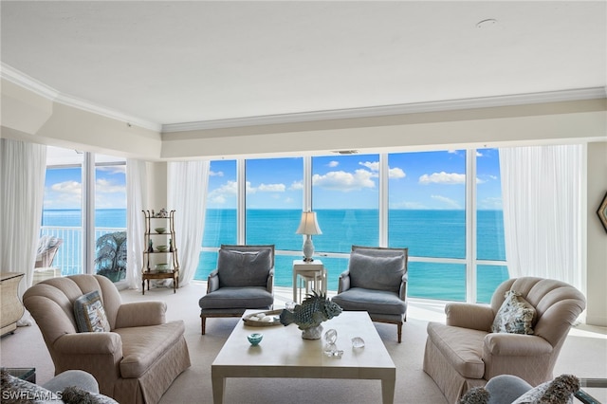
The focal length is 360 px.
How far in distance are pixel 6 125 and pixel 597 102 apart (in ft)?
19.5

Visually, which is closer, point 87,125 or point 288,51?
point 288,51

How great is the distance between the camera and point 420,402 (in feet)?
8.48

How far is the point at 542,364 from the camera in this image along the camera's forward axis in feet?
7.89

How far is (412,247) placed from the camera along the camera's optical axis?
6.89 m

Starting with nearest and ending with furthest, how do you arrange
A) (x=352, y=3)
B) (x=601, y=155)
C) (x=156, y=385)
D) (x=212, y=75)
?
(x=352, y=3) < (x=156, y=385) < (x=212, y=75) < (x=601, y=155)

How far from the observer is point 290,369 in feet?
7.48

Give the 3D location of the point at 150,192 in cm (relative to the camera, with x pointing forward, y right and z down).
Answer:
(623, -267, -17)

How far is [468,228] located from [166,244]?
5005mm

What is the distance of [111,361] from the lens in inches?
92.5

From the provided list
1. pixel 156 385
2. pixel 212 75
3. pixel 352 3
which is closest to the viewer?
pixel 352 3

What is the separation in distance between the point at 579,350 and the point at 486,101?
9.14ft

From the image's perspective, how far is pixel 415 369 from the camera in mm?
3117

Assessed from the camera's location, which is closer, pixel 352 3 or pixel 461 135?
pixel 352 3

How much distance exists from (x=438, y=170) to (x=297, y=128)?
2.68 meters

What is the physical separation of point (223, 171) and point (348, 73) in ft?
13.6

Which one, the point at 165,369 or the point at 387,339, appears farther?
the point at 387,339

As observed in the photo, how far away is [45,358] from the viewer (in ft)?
10.8

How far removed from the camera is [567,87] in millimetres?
3756

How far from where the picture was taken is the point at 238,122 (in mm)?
5137

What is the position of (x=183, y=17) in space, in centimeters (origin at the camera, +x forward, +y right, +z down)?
(229, -77, -118)

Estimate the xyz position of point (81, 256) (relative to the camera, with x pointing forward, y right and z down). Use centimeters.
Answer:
(561, -349, 86)

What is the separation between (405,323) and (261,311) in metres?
1.95
